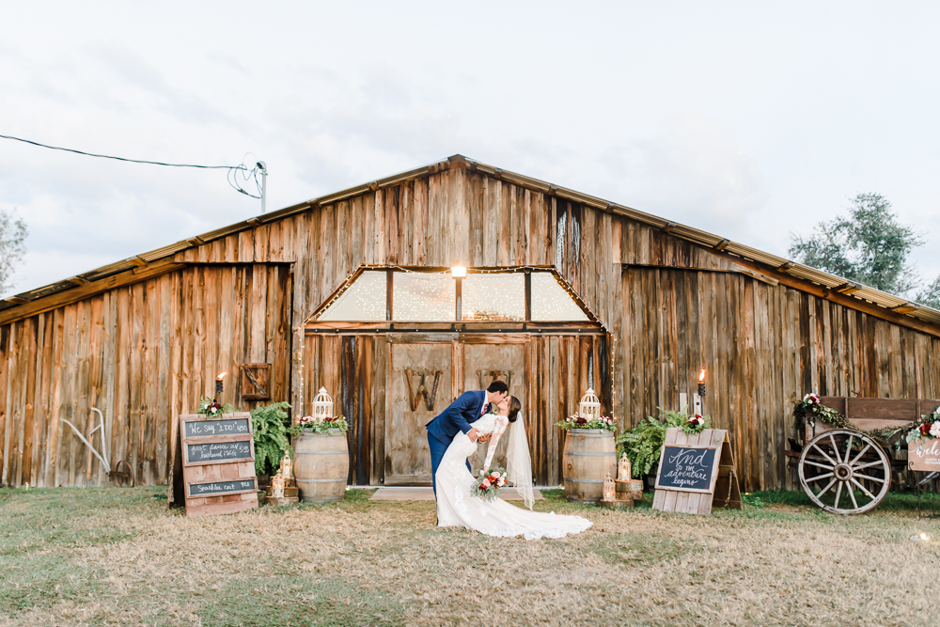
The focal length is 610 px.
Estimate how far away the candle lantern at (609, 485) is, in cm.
707.4
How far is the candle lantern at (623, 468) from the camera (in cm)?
742.2
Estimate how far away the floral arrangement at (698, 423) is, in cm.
716.8
